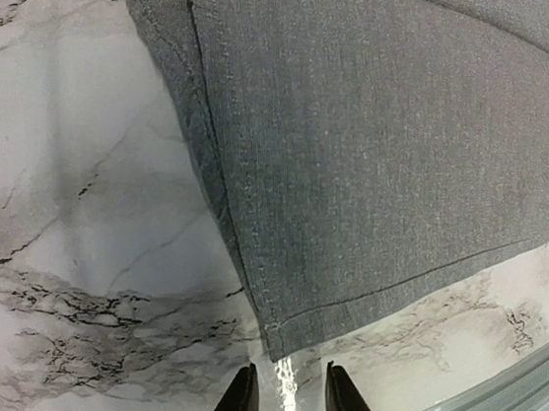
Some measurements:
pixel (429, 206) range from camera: 0.102 m.
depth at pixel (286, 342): 0.101 m.
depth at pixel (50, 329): 0.086 m.
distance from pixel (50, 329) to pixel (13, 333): 0.017 m.
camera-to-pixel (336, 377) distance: 0.080 m.
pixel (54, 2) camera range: 0.072 m.
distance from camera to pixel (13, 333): 0.084 m.
